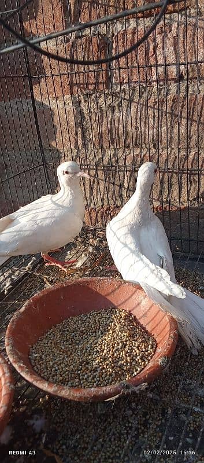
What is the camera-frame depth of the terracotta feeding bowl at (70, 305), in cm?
37.1
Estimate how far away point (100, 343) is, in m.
0.349
